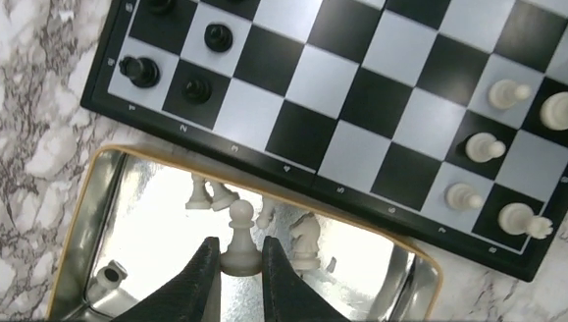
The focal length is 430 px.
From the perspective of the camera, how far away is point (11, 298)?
263 millimetres

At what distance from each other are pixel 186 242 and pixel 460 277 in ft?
0.561

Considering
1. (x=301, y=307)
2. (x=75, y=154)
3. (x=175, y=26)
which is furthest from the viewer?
(x=75, y=154)

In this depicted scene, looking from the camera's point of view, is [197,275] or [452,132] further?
[452,132]

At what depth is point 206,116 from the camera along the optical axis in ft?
0.790

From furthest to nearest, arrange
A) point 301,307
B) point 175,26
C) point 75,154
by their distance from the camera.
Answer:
point 75,154
point 175,26
point 301,307

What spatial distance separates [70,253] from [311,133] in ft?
0.478

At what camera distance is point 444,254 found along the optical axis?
262 mm

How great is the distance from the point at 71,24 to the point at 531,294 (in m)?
0.326

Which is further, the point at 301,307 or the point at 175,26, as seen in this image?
the point at 175,26

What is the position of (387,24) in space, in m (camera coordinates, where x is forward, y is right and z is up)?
(0.238, 0.055, 0.073)

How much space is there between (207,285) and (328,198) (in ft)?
0.505

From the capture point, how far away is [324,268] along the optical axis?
259mm

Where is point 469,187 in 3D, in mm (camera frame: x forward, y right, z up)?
(239, 102, -15)

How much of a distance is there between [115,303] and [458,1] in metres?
0.268

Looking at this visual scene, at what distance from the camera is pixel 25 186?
10.21 inches

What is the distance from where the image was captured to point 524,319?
26.5 centimetres

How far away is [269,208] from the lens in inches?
9.96

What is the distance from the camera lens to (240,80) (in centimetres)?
24.0

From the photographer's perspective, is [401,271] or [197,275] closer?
[197,275]

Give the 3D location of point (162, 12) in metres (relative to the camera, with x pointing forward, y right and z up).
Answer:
(0.234, -0.066, 0.080)

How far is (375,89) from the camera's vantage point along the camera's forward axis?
0.240 meters

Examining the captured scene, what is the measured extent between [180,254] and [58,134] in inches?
4.16
